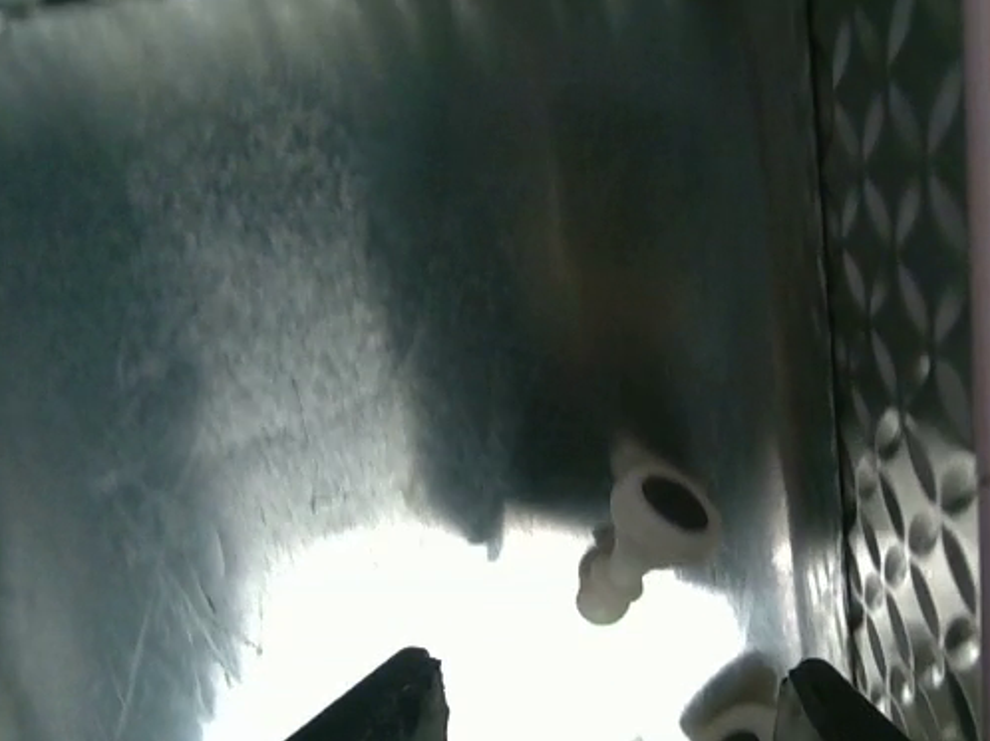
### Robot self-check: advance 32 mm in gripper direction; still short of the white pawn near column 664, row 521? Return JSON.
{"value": false}

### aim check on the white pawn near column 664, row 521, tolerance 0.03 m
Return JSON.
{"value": true}

